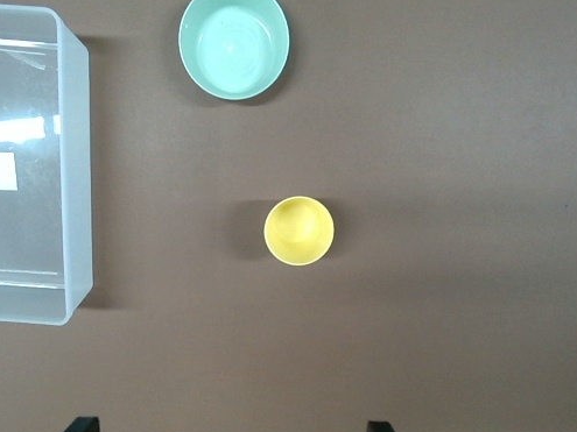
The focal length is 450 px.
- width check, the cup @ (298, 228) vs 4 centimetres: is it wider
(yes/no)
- Yes
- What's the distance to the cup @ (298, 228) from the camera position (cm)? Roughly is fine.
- It's about 57 centimetres away.
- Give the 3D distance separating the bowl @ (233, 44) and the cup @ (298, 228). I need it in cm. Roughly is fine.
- Just about 23 centimetres.
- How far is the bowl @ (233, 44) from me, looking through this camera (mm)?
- Looks like 527 millimetres.
